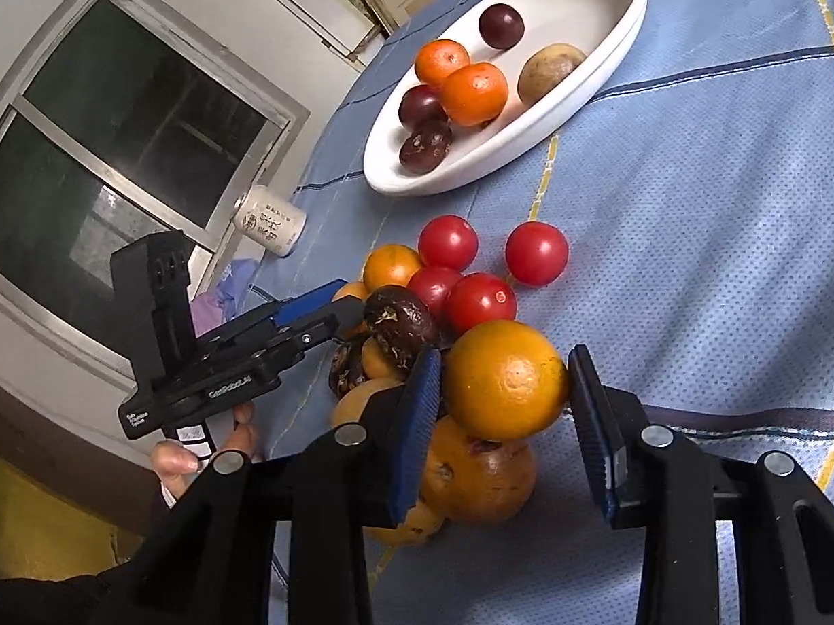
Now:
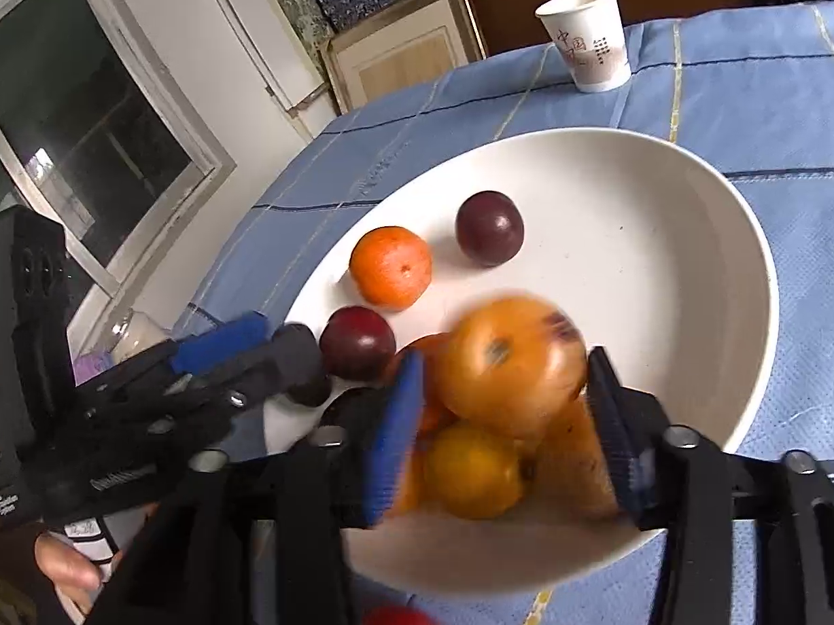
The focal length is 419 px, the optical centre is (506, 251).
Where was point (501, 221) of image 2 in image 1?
[508, 17]
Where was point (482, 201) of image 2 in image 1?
[494, 9]
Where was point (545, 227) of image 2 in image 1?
[539, 22]
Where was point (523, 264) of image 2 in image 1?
[526, 43]
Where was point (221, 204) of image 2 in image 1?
[304, 149]
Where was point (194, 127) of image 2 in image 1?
[264, 90]
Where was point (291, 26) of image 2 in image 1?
out of view
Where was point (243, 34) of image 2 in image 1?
[288, 2]
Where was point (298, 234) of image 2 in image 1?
[378, 106]
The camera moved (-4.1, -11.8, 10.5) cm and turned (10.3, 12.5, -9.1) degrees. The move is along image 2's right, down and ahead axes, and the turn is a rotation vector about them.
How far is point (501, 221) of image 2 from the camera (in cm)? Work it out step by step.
Same point in image 1: (508, 17)
Lens distortion: too large to triangulate
Depth by eye ≈ 21.4 cm
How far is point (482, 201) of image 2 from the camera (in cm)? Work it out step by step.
Same point in image 1: (494, 9)
Lens distortion: too large to triangulate
Depth by eye ≈ 21.8 cm
